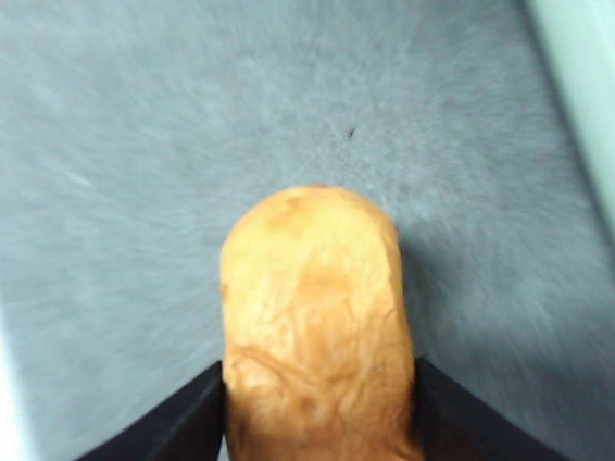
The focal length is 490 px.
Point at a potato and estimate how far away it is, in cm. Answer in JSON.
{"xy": [315, 348], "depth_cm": 10.5}
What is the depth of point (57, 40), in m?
0.182
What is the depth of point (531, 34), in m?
0.181
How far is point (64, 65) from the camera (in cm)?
18.1
